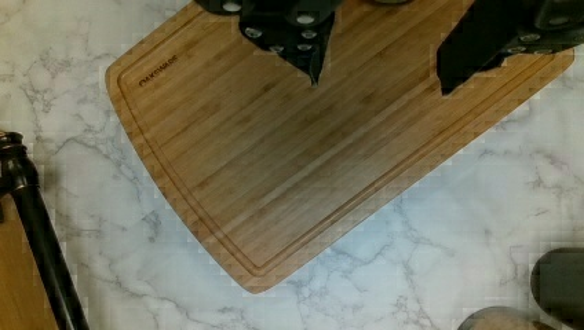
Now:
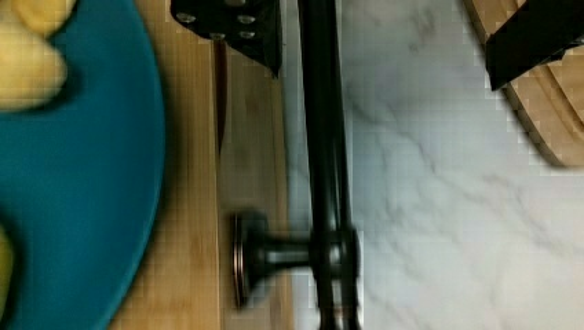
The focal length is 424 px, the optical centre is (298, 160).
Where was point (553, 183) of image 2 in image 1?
[258, 300]
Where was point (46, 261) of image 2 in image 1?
out of view
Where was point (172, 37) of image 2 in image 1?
out of view
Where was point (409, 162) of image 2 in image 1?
[171, 316]
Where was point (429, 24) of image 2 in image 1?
[155, 218]
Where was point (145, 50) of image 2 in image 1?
out of view
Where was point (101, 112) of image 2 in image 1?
out of view
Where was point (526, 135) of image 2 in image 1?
[234, 274]
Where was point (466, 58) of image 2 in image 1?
[184, 234]
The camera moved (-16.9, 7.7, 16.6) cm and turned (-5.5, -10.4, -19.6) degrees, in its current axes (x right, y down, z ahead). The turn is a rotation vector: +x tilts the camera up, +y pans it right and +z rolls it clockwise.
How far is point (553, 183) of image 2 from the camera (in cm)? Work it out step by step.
Same point in image 1: (258, 300)
Lens distortion: small
With the camera's turn undone = (258, 300) rotated by (5.5, 10.4, 19.6) degrees = (297, 248)
Shift in x = 297 - 553 = -256 px
Pixels from centre = 297 - 298 = -1 px
Depth = (focal length * move right - pixels from centre * move ahead) / shift = (424 * (-16.9) - (-1) * 16.6) / (-256) = (-7165.6 - (-16.6)) / (-256) = -7149 / (-256) = 27.9 cm
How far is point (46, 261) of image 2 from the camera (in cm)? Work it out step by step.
Same point in image 1: out of view, so can't triangulate
Depth by eye: about 21.4 cm
